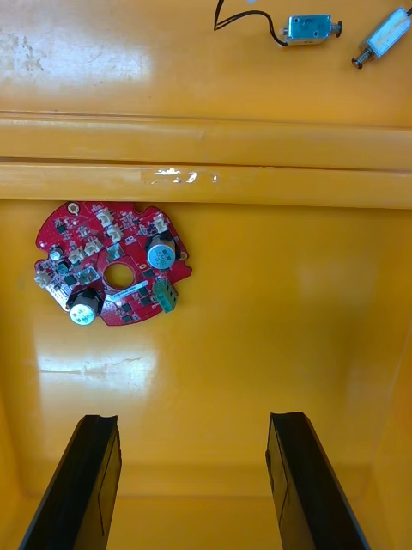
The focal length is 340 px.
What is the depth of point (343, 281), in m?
0.23
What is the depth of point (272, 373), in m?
0.25
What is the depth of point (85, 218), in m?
0.20
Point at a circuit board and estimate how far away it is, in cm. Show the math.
Pixel: (79, 247)
Edge pixels: (36, 263), (184, 263)
Size in pixels = 184 - 36 = 148 px
Physical size ≈ 9.2 cm
Depth = focal length · physical size / size in pixels = 340 · 9.2 / 148 = 21.1 cm
